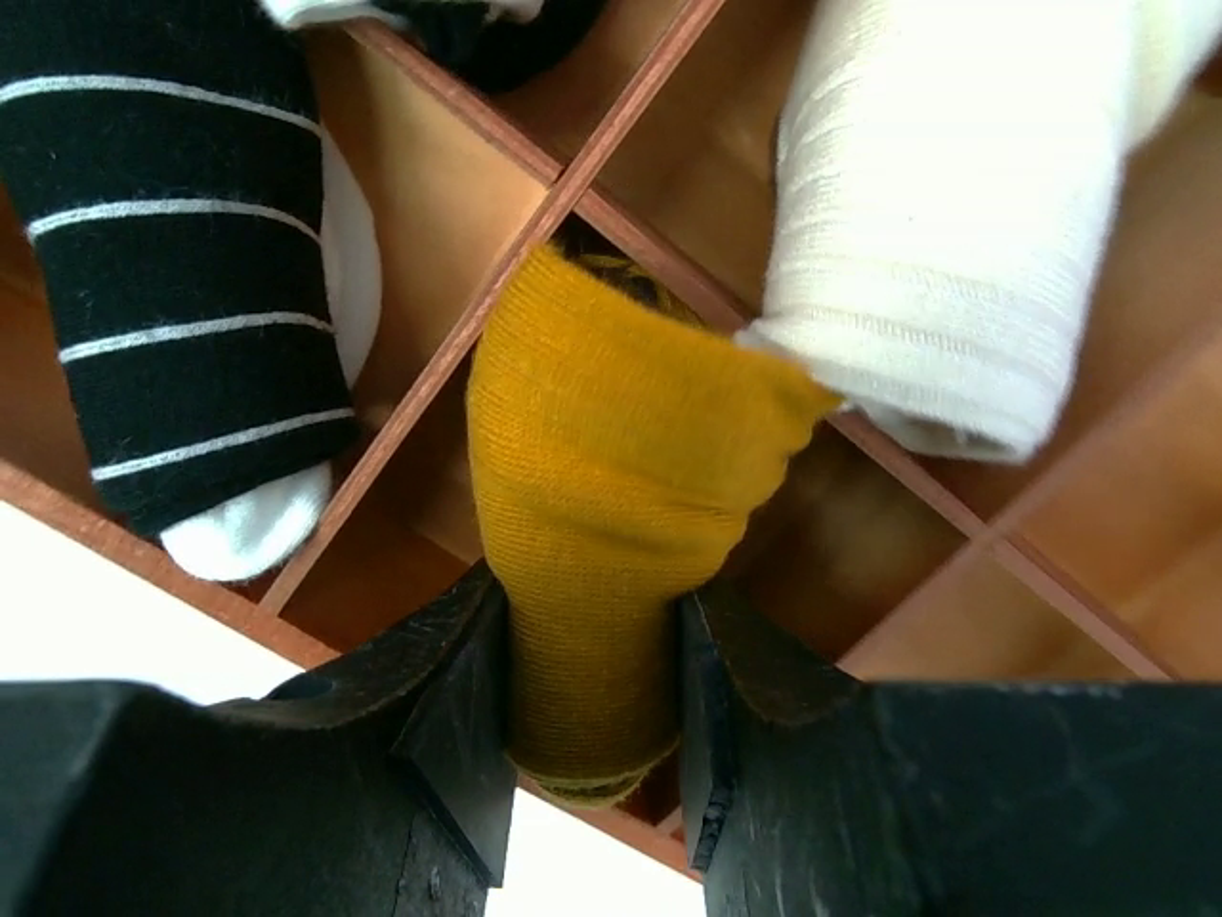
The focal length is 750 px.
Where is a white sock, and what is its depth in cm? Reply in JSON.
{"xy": [957, 138], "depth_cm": 9.0}
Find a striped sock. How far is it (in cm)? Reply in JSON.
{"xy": [163, 151], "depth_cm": 10.5}
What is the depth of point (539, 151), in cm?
10.2
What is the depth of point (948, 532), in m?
0.132
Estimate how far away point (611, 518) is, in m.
0.102
